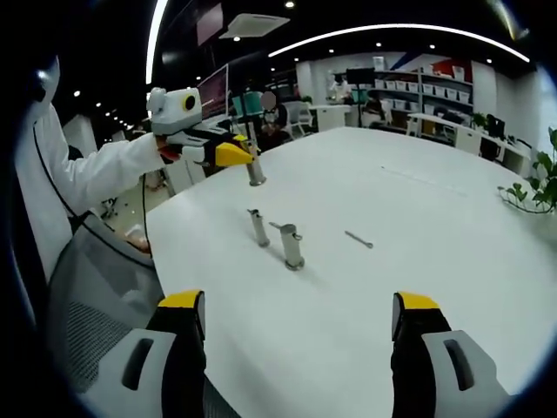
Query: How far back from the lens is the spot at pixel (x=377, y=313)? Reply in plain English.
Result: 169 millimeters or so.
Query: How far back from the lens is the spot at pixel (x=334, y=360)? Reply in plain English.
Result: 136 millimeters or so.
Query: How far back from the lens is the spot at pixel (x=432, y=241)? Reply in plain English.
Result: 233 millimeters or so.
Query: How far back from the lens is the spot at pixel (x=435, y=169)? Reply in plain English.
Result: 445 millimeters or so.
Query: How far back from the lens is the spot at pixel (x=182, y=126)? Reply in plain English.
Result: 217 millimeters or so.
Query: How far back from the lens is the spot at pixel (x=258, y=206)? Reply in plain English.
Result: 392 millimeters or so.
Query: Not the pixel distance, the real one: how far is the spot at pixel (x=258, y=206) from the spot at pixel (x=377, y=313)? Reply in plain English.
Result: About 305 millimeters apart.
